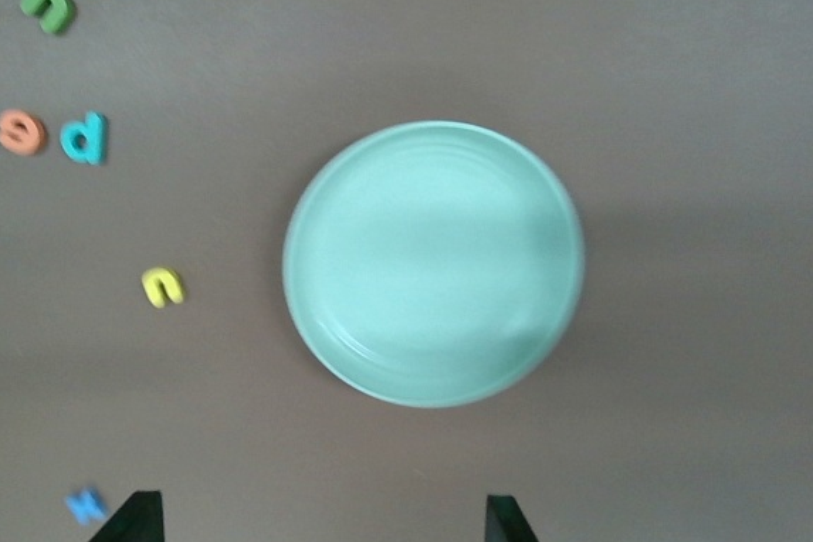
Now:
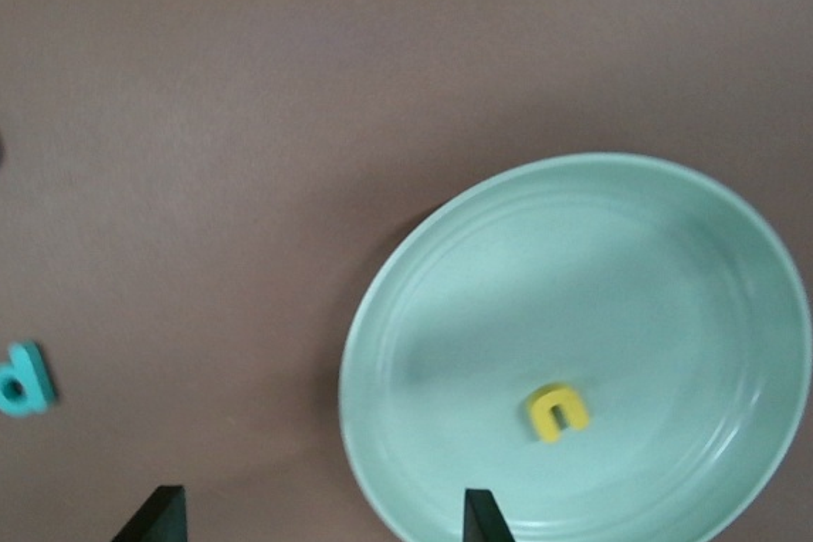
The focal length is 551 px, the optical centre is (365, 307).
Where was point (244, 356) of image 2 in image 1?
[240, 179]
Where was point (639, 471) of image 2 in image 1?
[456, 347]
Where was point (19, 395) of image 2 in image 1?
[81, 147]
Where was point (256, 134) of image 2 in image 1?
[301, 38]
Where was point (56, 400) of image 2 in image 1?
[104, 160]
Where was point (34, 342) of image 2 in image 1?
[104, 116]
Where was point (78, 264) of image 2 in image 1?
[155, 75]
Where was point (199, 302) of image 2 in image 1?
[224, 132]
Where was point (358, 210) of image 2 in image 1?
[346, 113]
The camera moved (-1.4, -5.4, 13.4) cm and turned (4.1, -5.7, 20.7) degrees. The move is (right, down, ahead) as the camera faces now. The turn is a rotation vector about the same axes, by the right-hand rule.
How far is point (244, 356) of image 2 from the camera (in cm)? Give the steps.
In image 1: (240, 179)
Lens distortion: small
With the camera's turn undone = (240, 179) rotated by (-4.1, 5.7, -20.7) degrees = (268, 262)
Disparity in y = 262 - 356 = -94 px
Pixels from centre = 262 - 307 = -45 px
Depth = (focal length × move down - pixels from centre × move ahead) / disparity = (551 × (-5.4) - (-45) × 13.4) / (-94) = (-2975.4 - (-603)) / (-94) = -2372.4 / (-94) = 25.2 cm
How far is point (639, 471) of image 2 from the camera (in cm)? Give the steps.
In image 1: (456, 347)
Lens distortion: small
With the camera's turn undone = (456, 347) rotated by (-4.1, 5.7, -20.7) degrees = (529, 342)
Disparity in y = 342 - 471 = -129 px
Pixels from centre = 342 - 307 = 35 px
Depth = (focal length × move down - pixels from centre × move ahead) / disparity = (551 × (-5.4) - 35 × 13.4) / (-129) = (-2975.4 - 469) / (-129) = -3444.4 / (-129) = 26.7 cm
